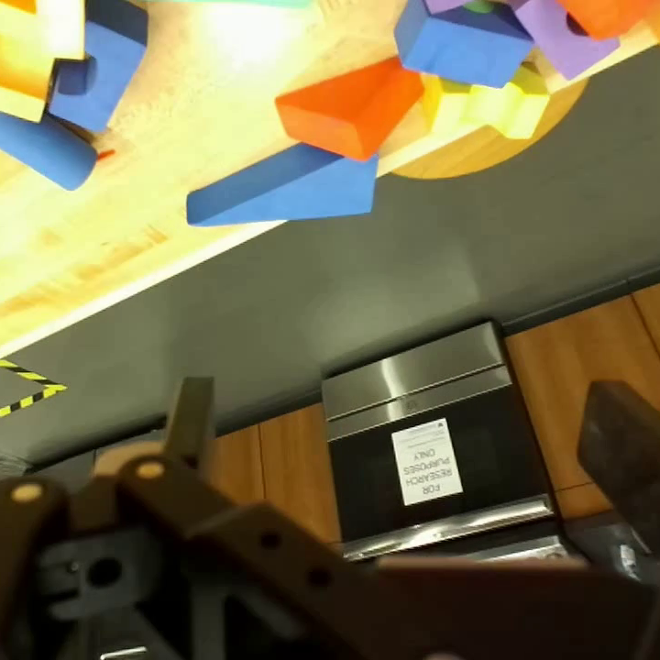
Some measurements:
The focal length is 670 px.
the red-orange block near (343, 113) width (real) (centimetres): 6
